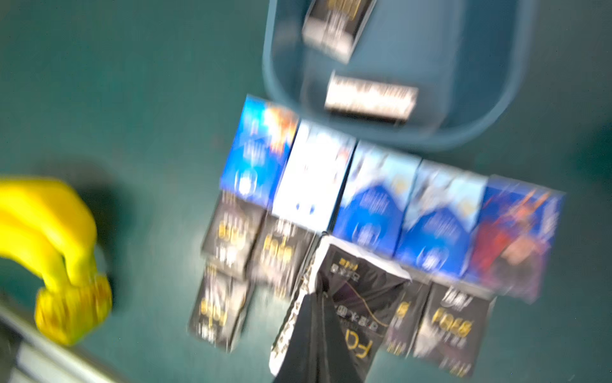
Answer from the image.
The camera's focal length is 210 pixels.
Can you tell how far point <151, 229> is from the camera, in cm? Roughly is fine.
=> Around 23 centimeters.
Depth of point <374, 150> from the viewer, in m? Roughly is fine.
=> Around 0.18 meters.
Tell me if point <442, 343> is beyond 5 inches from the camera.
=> Yes.
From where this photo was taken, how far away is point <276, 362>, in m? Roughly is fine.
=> Around 0.08 meters.
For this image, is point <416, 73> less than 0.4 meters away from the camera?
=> Yes.
